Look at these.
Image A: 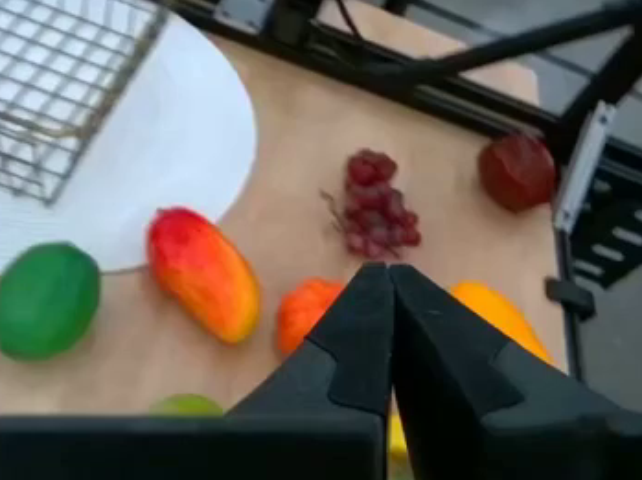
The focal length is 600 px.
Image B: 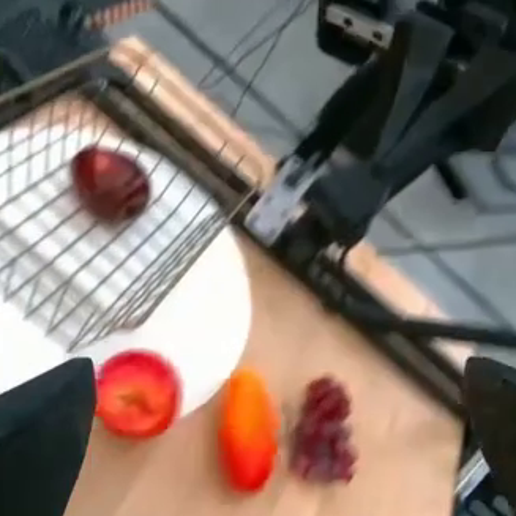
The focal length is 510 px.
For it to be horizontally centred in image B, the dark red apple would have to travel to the right.
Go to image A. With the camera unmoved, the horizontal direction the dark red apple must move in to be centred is left.
